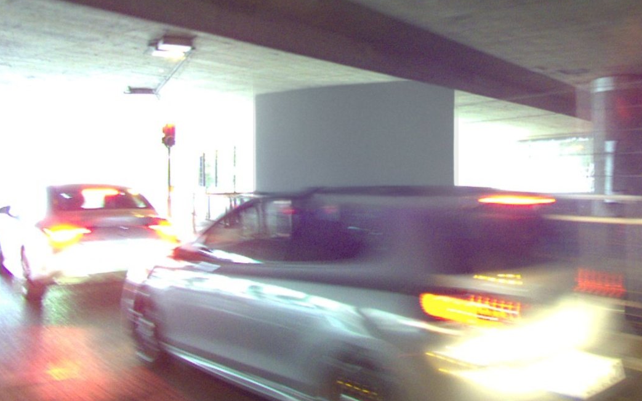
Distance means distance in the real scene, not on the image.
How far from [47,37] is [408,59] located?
10.7 m

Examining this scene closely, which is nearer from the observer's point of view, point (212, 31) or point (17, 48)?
point (212, 31)

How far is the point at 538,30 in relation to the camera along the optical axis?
12.2 meters

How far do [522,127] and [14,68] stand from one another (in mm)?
33805

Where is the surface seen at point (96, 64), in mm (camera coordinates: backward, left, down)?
(-17565, 6181, -3697)

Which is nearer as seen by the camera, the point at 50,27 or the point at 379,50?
the point at 50,27

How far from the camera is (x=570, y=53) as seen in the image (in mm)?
14661

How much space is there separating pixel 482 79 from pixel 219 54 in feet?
41.2

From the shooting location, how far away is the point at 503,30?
12345 mm

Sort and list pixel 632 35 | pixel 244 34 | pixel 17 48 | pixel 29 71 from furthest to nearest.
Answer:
pixel 29 71
pixel 17 48
pixel 244 34
pixel 632 35

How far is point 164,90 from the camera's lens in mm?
22577

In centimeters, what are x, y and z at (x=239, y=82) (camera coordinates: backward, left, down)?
(-2097, 270, -389)

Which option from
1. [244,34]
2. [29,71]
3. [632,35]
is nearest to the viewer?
[632,35]

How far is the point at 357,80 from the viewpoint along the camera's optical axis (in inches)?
812

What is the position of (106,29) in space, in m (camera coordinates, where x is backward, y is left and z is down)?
(-13.39, 4.52, -3.55)

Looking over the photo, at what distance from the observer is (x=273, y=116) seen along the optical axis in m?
27.3

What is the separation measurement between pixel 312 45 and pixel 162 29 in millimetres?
4283

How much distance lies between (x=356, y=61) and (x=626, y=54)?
7403mm

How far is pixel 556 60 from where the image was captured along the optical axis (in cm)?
1558

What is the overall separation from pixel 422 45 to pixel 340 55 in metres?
3.69

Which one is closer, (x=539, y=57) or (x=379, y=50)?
(x=539, y=57)

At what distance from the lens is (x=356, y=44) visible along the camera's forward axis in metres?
17.7

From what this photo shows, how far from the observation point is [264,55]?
16.3 meters
